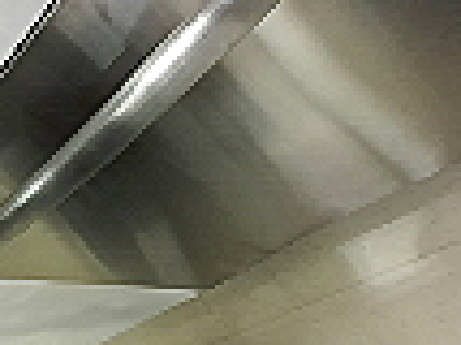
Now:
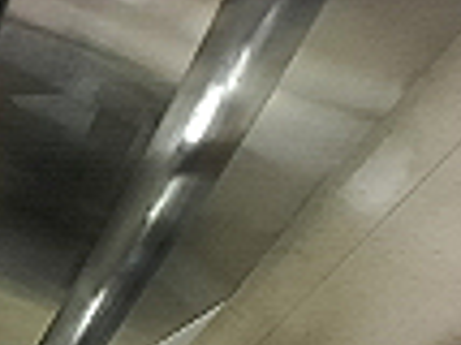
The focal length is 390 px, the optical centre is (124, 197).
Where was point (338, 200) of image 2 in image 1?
[339, 247]
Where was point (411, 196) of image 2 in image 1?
[404, 268]
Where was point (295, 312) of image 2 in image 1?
[258, 327]
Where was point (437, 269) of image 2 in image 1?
[396, 339]
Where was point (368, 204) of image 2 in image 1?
[363, 261]
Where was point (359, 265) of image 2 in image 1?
[332, 309]
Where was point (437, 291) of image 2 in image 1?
out of view
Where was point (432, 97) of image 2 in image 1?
out of view
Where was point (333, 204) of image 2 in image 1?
[334, 249]
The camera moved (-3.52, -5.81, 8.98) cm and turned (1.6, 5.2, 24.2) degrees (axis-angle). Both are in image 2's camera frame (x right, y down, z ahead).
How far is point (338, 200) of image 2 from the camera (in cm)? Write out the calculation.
Match in image 1: (339, 247)
Lens distortion: small
Without the rotation = (339, 247) rotated by (-1.6, -5.2, -24.2) degrees = (300, 174)
Shift in x = 300 - 338 = -38 px
Pixels from centre = 300 - 124 = 176 px
Depth = (focal length * move right - pixels from centre * move ahead) / shift = (390 * (-3.52) - 176 * 8.98) / (-38) = (-1372.8 - 1580.48) / (-38) = -2953.28 / (-38) = 77.7 cm
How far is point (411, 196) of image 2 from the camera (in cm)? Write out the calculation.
Match in image 1: (404, 268)
Lens distortion: small
Without the rotation = (404, 268) rotated by (-1.6, -5.2, -24.2) degrees = (361, 167)
Shift in x = 361 - 411 = -50 px
Pixels from centre = 361 - 124 = 237 px
Depth = (focal length * move right - pixels from centre * move ahead) / shift = (390 * (-3.52) - 237 * 8.98) / (-50) = (-1372.8 - 2128.26) / (-50) = -3501.06 / (-50) = 70.0 cm
